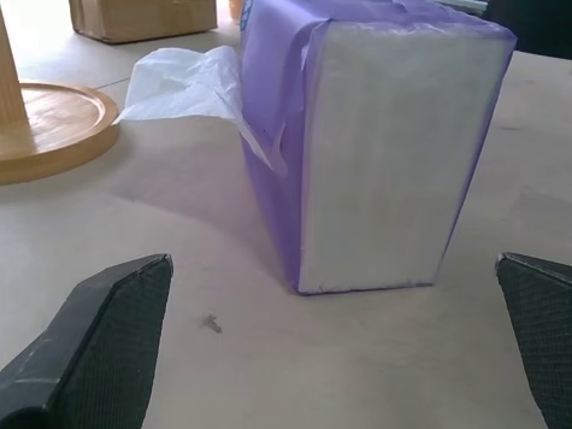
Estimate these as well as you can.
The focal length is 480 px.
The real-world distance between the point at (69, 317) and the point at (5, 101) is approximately 24.4 cm.
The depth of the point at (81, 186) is 22.8 cm.
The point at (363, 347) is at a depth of 14.7 cm.
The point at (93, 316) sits 6.8 cm from the camera.
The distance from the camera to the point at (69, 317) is 6.9 cm.
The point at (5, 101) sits 26.5 cm from the camera.
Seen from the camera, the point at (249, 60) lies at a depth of 17.7 cm.
